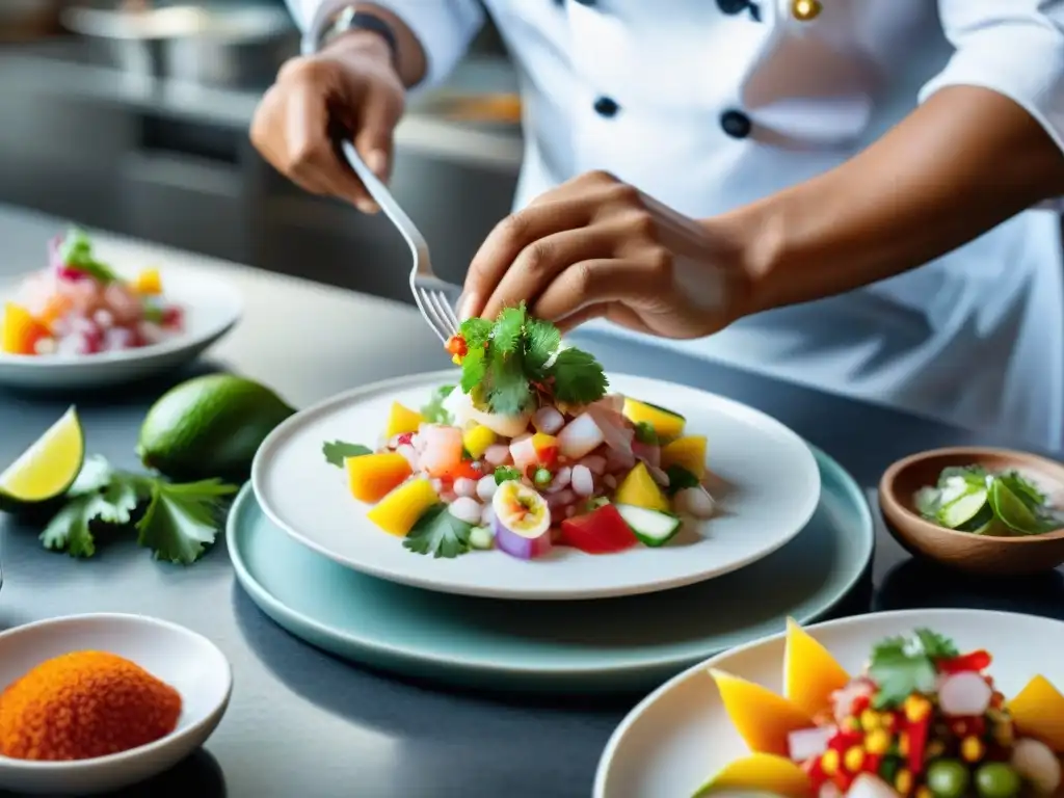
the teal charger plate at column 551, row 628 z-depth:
89.3 centimetres
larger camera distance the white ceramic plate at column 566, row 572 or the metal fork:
The metal fork
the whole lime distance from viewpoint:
103.6 centimetres
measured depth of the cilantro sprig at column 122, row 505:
99.2 centimetres
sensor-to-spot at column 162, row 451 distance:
102.7 centimetres
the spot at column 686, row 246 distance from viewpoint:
103.9 centimetres
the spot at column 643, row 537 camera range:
91.7 centimetres
